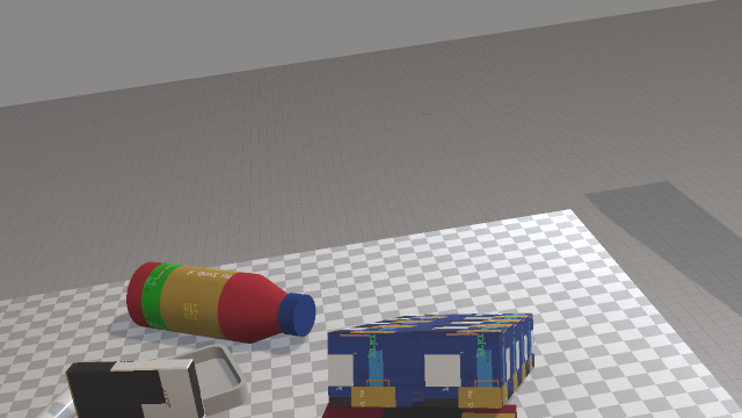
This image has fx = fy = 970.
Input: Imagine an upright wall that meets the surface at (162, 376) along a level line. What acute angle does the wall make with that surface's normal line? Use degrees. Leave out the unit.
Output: 90
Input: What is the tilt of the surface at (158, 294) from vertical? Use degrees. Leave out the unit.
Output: 34
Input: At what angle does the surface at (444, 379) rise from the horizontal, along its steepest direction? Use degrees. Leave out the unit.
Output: 64
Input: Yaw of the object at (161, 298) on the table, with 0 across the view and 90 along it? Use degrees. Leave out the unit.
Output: 27
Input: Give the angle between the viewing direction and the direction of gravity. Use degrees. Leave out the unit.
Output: 69
